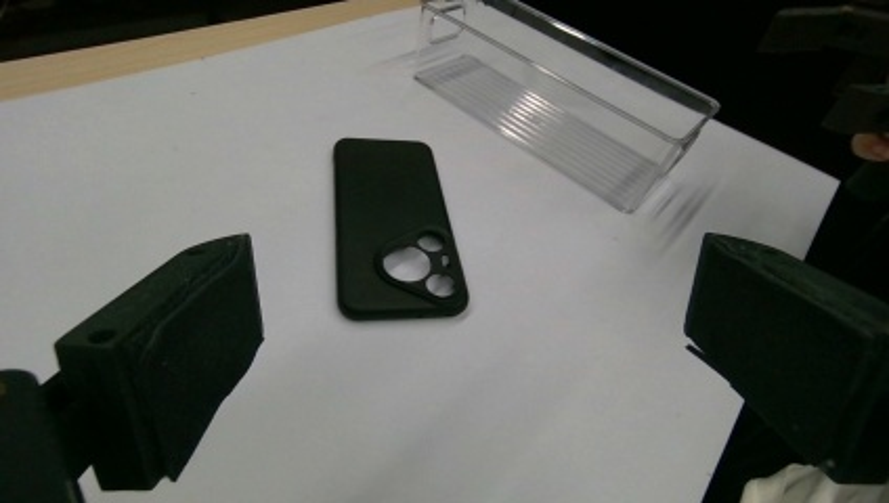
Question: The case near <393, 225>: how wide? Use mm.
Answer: approx. 76mm

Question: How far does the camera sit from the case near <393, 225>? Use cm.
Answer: approx. 30.1cm

